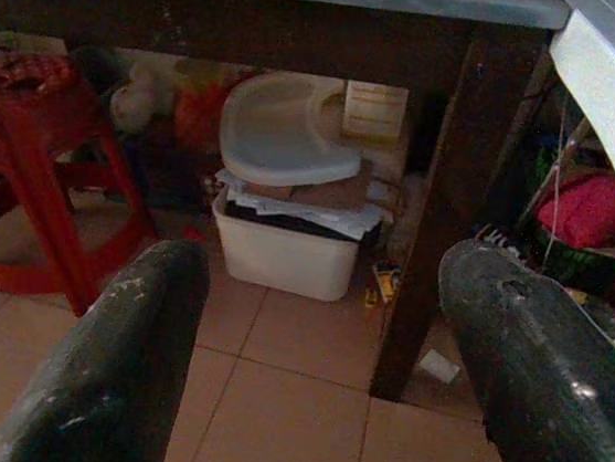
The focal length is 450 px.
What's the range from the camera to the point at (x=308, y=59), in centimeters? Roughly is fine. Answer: 45 cm from the camera.
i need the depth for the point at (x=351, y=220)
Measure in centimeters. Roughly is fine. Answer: Depth: 82 cm.
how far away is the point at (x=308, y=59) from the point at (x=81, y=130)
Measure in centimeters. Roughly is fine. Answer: It's about 55 cm.
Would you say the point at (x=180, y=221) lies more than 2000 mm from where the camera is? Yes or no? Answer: no
